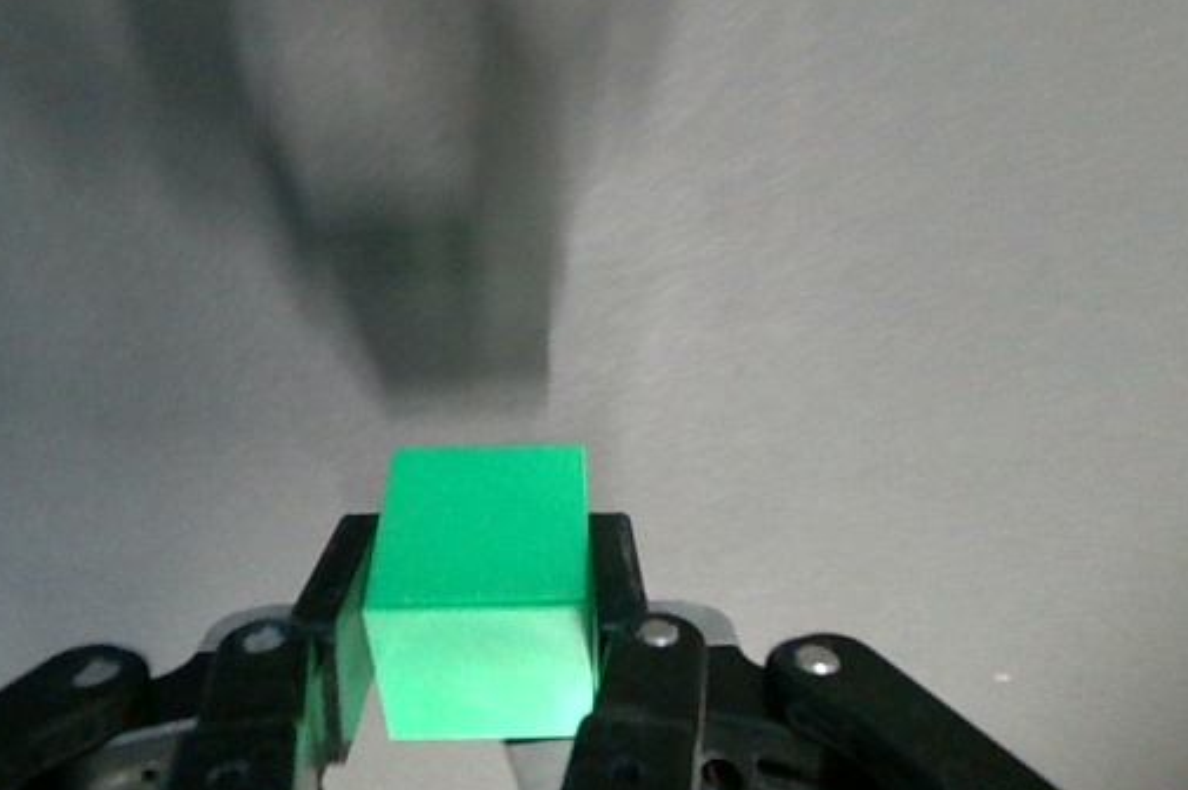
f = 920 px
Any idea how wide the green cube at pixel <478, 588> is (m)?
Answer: 0.03 metres
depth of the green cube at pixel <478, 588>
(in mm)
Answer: 137 millimetres
